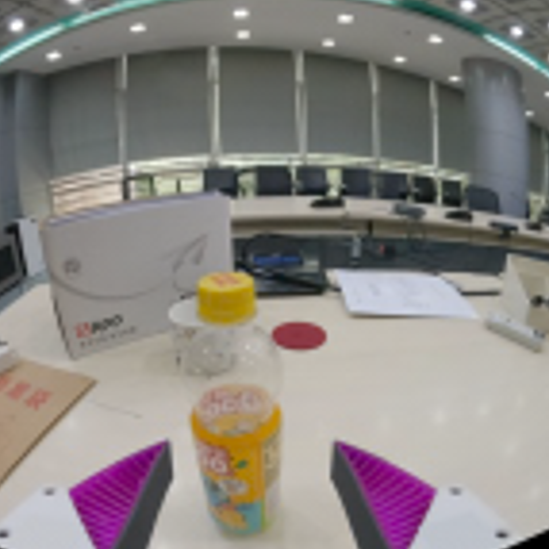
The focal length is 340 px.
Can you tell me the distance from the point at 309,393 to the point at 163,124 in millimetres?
5126

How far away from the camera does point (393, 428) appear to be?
13.30 inches

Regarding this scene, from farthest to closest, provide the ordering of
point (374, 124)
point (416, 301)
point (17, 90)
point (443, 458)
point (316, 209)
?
point (374, 124), point (17, 90), point (316, 209), point (416, 301), point (443, 458)

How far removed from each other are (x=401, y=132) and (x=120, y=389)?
6373mm

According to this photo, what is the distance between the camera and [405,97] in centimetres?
529.1

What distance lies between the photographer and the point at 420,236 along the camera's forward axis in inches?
74.09

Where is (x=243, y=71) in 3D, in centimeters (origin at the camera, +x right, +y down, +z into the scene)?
(-42.1, -326.9, 459.2)

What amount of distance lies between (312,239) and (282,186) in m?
3.111

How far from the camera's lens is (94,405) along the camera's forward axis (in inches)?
14.50

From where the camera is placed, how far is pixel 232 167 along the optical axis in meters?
4.762

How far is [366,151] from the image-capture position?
5.490m

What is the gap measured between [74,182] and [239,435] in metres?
5.488

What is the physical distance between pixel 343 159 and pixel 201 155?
234.5 centimetres

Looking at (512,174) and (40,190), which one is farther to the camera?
(40,190)

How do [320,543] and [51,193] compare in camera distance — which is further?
[51,193]

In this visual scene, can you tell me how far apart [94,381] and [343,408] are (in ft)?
1.119

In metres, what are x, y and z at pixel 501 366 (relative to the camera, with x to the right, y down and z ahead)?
(0.373, 0.133, 0.438)

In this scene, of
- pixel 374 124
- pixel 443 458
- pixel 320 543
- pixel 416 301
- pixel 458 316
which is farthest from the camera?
pixel 374 124

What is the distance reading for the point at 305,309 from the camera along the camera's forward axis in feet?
2.117

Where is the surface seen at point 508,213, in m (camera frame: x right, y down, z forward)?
(3.257, -0.983, 3.759)

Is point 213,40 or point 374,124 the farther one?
point 374,124

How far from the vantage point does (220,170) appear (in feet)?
15.245

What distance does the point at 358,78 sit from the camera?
5020mm
